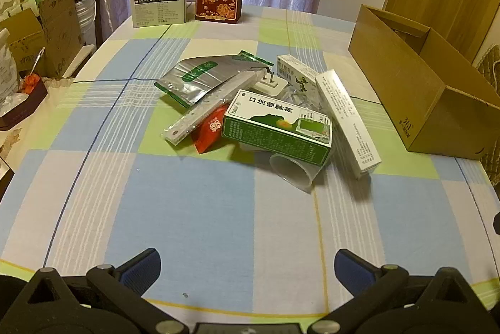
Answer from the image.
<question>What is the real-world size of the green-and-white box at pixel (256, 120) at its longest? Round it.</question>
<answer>0.11 m</answer>
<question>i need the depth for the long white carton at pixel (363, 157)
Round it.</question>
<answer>0.25 m</answer>
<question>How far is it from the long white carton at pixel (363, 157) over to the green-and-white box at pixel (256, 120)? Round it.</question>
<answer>0.12 m</answer>
